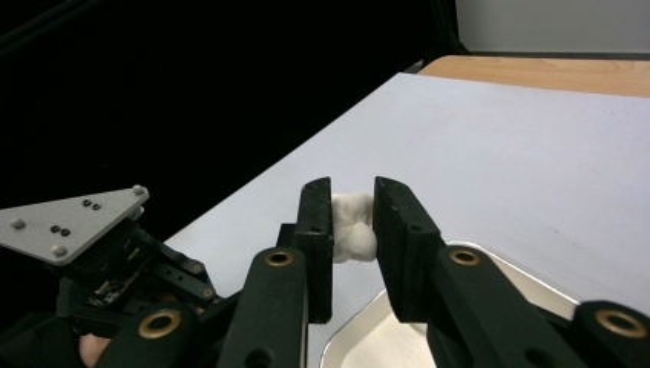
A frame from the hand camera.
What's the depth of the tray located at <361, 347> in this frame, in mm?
245
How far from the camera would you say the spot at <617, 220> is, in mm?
232
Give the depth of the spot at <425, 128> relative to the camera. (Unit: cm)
43
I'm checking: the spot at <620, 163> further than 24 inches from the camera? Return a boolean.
false
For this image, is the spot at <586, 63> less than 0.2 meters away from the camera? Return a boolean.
false
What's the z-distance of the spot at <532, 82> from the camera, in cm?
42
